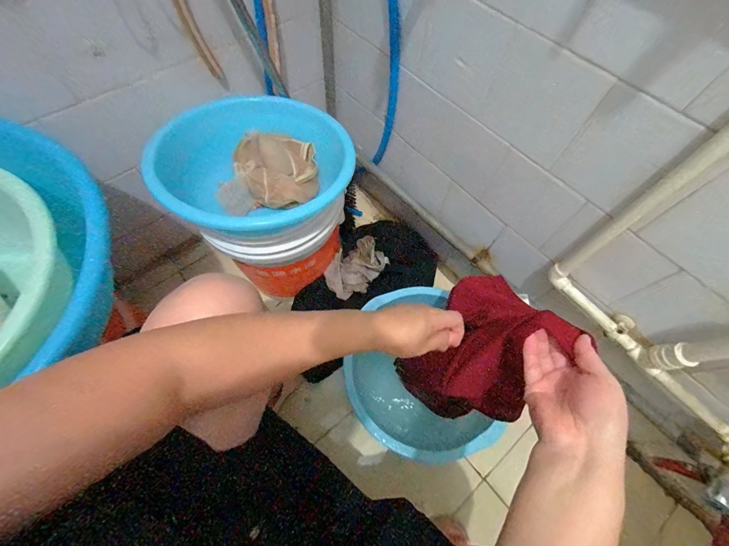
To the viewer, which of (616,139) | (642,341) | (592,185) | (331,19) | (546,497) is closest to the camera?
(546,497)

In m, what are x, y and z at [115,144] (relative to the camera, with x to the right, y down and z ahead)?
(-0.508, -0.262, 0.645)

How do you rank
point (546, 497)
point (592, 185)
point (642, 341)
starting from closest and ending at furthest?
point (546, 497) → point (592, 185) → point (642, 341)

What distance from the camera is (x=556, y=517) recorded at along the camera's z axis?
0.237 meters

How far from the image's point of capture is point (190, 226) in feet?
2.813

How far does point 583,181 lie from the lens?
0.477 metres

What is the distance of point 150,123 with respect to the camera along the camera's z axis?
0.675 metres

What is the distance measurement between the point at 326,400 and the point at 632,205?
2.314 ft

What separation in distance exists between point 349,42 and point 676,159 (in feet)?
2.225

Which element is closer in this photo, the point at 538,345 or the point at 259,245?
the point at 538,345

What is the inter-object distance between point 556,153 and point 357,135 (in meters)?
0.581

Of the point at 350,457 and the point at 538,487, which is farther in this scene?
the point at 350,457

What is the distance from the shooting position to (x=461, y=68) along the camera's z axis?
543 millimetres

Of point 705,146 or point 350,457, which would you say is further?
point 350,457

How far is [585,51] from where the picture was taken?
0.392m

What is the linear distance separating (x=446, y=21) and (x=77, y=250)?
2.603 feet

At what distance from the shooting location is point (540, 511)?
0.244 meters

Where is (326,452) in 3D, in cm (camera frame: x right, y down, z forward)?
(-9.0, 42.3, 74.6)

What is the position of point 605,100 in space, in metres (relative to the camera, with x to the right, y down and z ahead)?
(0.303, -0.218, 0.397)

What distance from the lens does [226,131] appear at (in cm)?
61.7

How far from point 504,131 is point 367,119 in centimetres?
45.6

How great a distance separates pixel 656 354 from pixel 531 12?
0.534 m

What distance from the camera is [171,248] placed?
852 millimetres
